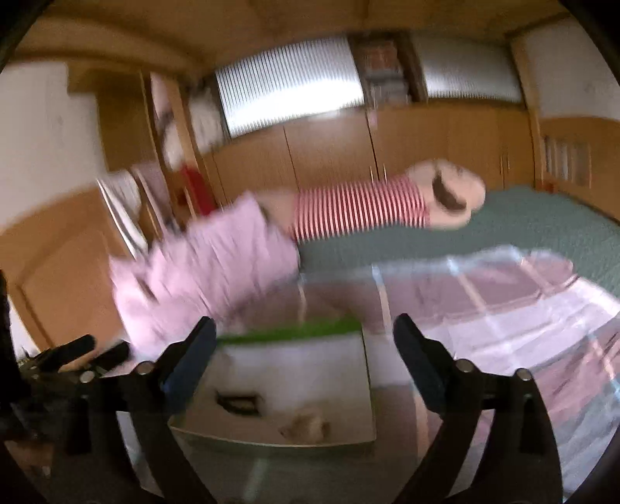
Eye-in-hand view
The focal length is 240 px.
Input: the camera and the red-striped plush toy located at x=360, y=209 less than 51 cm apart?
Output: nope
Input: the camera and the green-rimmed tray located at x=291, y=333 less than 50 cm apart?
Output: yep
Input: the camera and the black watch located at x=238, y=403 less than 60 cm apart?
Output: yep
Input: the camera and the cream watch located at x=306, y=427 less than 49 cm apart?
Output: yep
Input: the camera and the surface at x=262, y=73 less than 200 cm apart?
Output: yep
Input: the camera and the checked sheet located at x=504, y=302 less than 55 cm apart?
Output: yep
